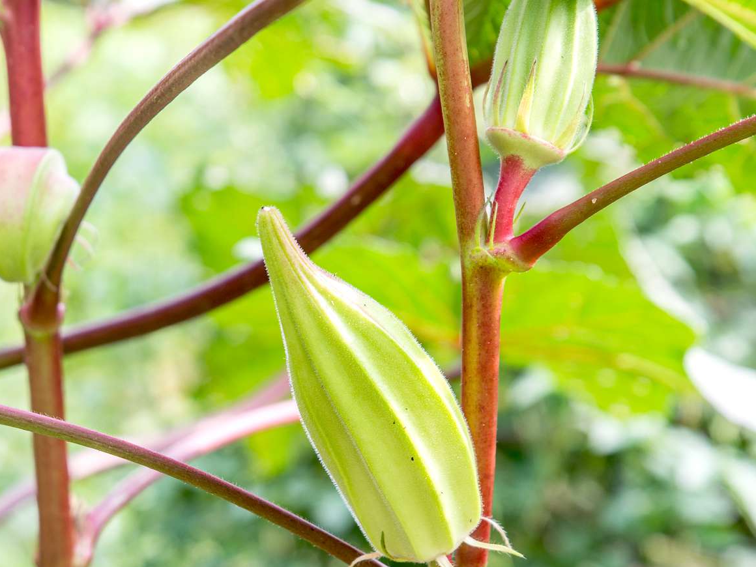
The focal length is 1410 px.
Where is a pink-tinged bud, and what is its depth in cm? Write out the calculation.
Location: (19, 208)
Endpoints: (9, 281), (28, 148)
Apparent size = sqrt((28 - 9)^2 + (281 - 148)^2) = 134 px
Physical size ≈ 3.0 cm
Distance from the camera = focal length * physical size / apparent size = 1410 * 3.0 / 134 = 31.6 cm
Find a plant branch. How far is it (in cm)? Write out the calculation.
Location: (179, 453)
Endpoints: (75, 543), (290, 400)
Apparent size = sqrt((290 - 75)^2 + (543 - 400)^2) = 258 px
Physical size ≈ 7.4 cm
Distance from the camera = focal length * physical size / apparent size = 1410 * 7.4 / 258 = 40.4 cm
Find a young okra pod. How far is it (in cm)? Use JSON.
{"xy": [372, 410], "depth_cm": 28.5}
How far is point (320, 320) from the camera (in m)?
0.285
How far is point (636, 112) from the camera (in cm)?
44.2
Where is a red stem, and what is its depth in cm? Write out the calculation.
Location: (509, 195)
Endpoints: (499, 242), (517, 156)
Apparent size = sqrt((517 - 499)^2 + (242 - 156)^2) = 88 px
Physical size ≈ 1.8 cm
Distance from the camera = focal length * physical size / apparent size = 1410 * 1.8 / 88 = 28.8 cm
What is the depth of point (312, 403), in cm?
28.9
